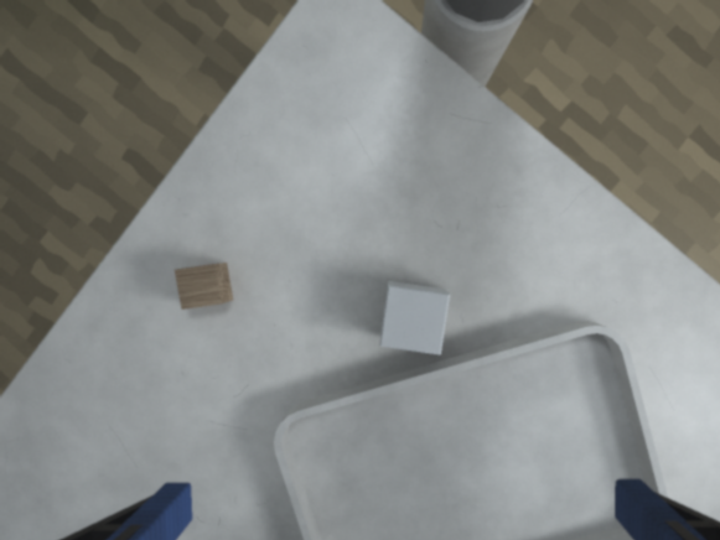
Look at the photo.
> Where does the block @ (203, 285) lie vertically with respect to the gripper's line of approach, according to the wrist camera, in cm? Use signs: + is down.
-3.7
> The cube @ (414, 317) — how much sideways and how much up or down to line up, in cm? Count right and down as positive.
1.1, -1.2
> From the wrist camera, does the spot at (584, 471) show up left or right of the gripper?
right
> In this wrist-cam shot, is the block @ (203, 285) right of the fingers?
Nope
> Relative to the gripper, how far over to the left or right is the spot at (632, 410), in cm? Positive means right.
20.0
> Measure how far the spot at (403, 496) is from the gripper's fingertips. Report lengths in cm.
38.1
